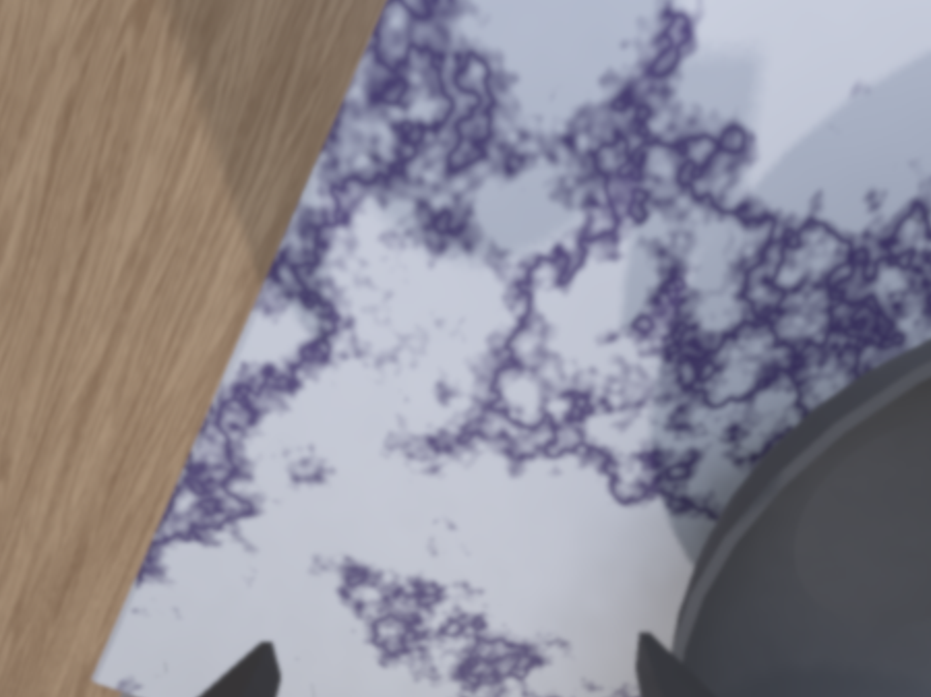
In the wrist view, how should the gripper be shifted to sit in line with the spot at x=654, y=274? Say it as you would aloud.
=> five centimetres right, six centimetres up
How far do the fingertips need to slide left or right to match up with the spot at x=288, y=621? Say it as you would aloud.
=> six centimetres left
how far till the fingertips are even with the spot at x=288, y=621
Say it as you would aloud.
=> six centimetres
